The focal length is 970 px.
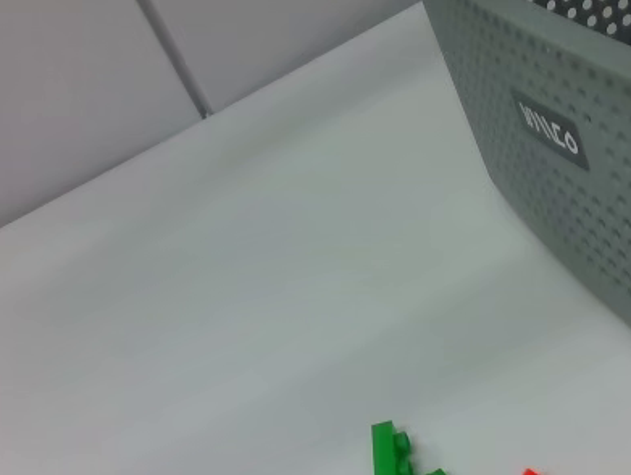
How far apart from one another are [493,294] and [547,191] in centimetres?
7.4

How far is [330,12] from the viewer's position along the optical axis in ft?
2.572

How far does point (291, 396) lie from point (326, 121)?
273 mm

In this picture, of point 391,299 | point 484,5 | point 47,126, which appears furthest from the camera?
point 47,126

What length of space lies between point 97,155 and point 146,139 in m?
0.040

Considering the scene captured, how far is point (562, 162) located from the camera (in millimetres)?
385

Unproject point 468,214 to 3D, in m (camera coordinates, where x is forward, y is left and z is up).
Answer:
(0.539, -0.085, 0.013)

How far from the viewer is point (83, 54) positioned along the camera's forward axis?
74.4 cm

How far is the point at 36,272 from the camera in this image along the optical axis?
705 millimetres

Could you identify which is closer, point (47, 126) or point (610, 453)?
point (610, 453)

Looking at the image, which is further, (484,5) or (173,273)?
(173,273)

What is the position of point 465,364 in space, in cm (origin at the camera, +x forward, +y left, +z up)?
(44.9, -7.0, -5.9)

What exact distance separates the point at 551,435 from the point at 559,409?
0.53 inches

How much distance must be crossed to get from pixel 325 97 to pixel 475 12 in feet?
1.136

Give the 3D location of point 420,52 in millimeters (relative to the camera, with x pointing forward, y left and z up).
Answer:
(726, -77, 135)

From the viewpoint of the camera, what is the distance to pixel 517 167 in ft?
1.488

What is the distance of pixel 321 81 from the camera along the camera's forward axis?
0.758 metres

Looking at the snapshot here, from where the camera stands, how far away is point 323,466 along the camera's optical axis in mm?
435

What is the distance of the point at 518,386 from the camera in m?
0.423

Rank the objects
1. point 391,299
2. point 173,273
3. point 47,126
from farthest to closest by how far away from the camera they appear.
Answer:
point 47,126, point 173,273, point 391,299

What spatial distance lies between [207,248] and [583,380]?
292 mm

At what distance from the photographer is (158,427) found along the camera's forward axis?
1.667 feet

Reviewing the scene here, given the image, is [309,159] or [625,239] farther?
[309,159]
